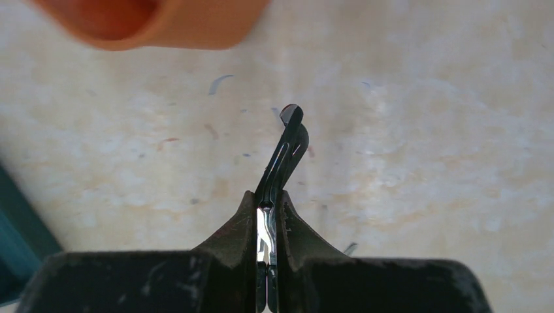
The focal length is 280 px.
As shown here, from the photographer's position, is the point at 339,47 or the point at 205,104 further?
the point at 205,104

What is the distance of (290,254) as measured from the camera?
0.070 meters

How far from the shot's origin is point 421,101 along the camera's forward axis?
0.199 meters

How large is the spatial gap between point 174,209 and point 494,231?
26.6 centimetres

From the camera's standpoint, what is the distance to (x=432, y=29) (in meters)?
0.184

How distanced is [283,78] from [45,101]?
7.69 inches

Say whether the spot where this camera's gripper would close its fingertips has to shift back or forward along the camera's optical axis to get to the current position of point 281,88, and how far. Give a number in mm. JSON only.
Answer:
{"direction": "forward", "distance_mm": 57}

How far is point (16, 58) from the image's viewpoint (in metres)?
0.219

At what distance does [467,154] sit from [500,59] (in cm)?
6.8

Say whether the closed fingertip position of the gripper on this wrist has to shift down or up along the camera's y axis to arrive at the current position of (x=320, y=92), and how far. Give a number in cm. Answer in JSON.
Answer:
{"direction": "up", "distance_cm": 6.8}

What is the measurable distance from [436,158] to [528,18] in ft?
0.336

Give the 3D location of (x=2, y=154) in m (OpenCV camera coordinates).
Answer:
(-0.243, -0.003, 0.248)

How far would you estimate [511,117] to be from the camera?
0.196 meters

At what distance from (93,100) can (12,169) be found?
0.111m

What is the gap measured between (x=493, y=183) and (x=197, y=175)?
23.2 centimetres

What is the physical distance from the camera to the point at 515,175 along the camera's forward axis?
209 mm

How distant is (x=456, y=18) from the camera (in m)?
0.181

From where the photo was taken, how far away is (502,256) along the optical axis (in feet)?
0.756

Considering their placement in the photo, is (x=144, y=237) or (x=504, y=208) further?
(x=144, y=237)

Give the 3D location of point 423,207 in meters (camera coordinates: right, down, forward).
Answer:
(0.116, 0.039, 0.224)

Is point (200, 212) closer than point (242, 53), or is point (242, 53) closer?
point (242, 53)

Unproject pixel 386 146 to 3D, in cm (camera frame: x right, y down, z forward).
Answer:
(8.2, -0.9, 21.2)

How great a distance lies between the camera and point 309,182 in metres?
0.227

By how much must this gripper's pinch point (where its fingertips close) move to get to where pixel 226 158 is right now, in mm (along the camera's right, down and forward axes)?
(-37, -20, 79)

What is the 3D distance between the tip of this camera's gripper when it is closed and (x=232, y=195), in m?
0.095
